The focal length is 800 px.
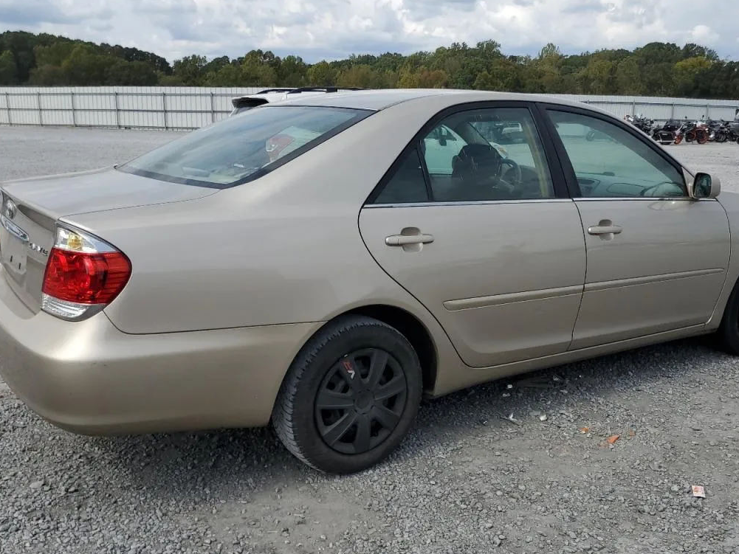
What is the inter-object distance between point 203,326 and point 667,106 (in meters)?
41.1

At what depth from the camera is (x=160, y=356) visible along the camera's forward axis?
112 inches

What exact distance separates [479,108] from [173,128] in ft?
121

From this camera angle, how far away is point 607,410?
13.6 ft

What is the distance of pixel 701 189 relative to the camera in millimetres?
4458

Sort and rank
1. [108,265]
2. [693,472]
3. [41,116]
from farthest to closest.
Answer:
[41,116] → [693,472] → [108,265]

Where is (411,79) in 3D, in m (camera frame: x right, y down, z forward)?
(4.21, -19.74, 79.87)

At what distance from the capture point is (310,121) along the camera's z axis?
12.1 ft

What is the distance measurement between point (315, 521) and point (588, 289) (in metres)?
1.81

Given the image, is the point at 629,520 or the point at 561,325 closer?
the point at 629,520

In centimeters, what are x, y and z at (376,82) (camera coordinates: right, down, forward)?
(66, -1905, 7829)

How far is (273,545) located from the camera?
114 inches

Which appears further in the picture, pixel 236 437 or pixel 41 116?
pixel 41 116

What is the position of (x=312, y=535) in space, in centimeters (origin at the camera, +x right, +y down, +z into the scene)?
(-21, 96, 296)

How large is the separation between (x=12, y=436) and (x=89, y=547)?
1090mm

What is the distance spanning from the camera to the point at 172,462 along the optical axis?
3499mm

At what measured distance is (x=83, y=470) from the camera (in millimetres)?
3408

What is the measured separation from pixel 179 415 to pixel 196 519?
0.43 metres

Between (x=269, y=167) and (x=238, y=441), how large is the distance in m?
1.30

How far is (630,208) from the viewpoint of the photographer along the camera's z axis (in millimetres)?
4171

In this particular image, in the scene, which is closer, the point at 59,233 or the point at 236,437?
the point at 59,233

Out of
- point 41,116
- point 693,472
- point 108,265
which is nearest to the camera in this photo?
point 108,265

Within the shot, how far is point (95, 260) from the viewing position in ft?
9.13
